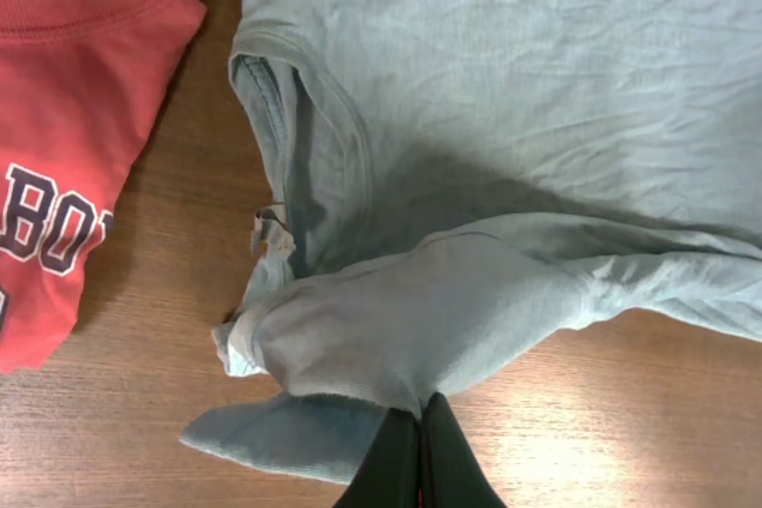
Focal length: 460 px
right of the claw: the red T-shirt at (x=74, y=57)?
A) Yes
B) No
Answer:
B
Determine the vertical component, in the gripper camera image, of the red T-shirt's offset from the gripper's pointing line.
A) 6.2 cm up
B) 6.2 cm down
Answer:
A
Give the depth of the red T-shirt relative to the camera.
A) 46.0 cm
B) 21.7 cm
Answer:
B
